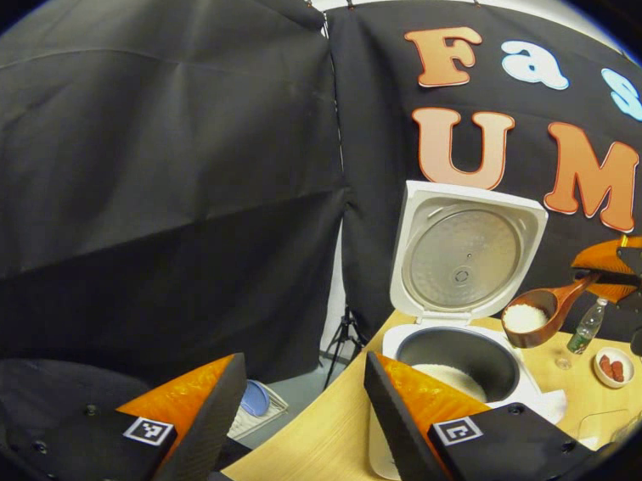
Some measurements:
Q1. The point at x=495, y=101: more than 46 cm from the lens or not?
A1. yep

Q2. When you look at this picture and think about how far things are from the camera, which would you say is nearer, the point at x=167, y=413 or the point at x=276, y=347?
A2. Closer: the point at x=167, y=413

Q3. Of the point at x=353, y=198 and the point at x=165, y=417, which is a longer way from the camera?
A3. Looks like the point at x=353, y=198.

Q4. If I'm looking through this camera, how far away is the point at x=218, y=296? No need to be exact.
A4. The camera is 63 cm from the point at x=218, y=296.

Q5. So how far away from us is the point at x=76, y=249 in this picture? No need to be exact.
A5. Depth: 30 cm.

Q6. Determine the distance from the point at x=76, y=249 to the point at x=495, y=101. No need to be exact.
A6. Around 112 cm.

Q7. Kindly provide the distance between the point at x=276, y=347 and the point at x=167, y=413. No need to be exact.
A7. I'd say 107 cm.

